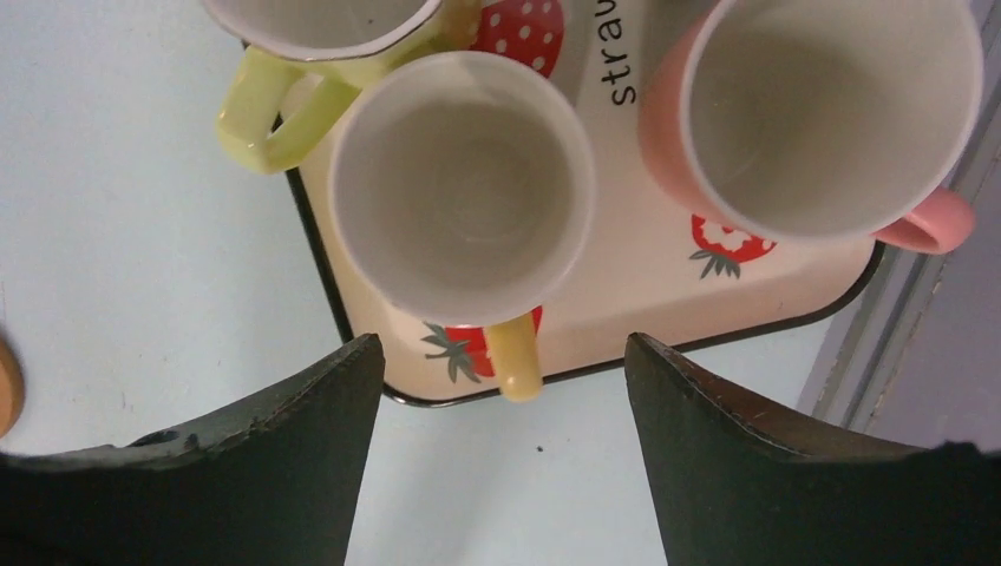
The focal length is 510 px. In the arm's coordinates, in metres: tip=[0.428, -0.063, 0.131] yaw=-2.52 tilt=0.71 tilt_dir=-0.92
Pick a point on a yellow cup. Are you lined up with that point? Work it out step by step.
Yellow cup: at (355, 24)
Where the gripper would land, going straight down: (504, 326)
Offset right in the picture ≈ -0.071 m
Offset up in the picture ≈ 0.121 m
Picture right, in the arm's axes = (cos(yaw), sin(yaw)) = (cos(-2.52), sin(-2.52)) = (-0.813, -0.582)
Picture up, in the arm's axes = (-sin(yaw), cos(yaw)) = (0.582, -0.813)
Move = offset right · picture right + offset up · picture up = -0.071 · (-0.813, -0.582) + 0.121 · (0.582, -0.813) = (0.128, -0.057) m
New position = tip + move = (0.428, -0.063) + (0.128, -0.057) = (0.556, -0.120) m
Distance to move = √(0.128² + (-0.057)²) = 0.140 m
Lined up (within 0.02 m)? 0.140 ≥ 0.02, so no
